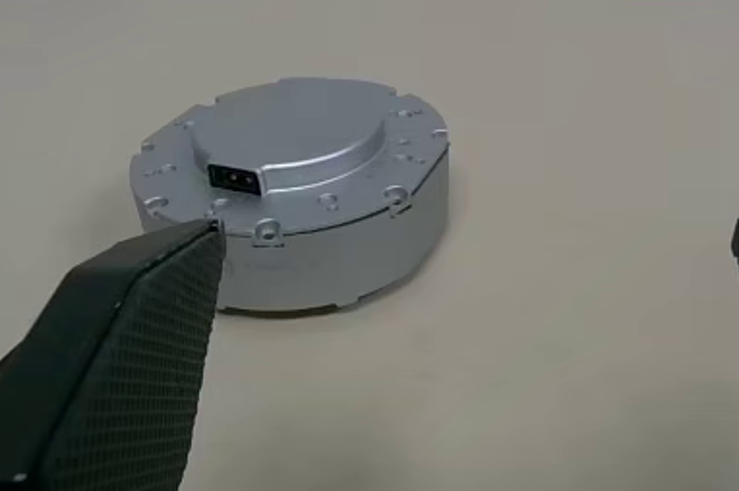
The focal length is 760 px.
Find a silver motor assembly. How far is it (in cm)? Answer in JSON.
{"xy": [293, 192], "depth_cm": 20.0}
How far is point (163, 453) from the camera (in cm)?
7.6
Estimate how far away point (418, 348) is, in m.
0.205
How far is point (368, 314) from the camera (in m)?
0.217
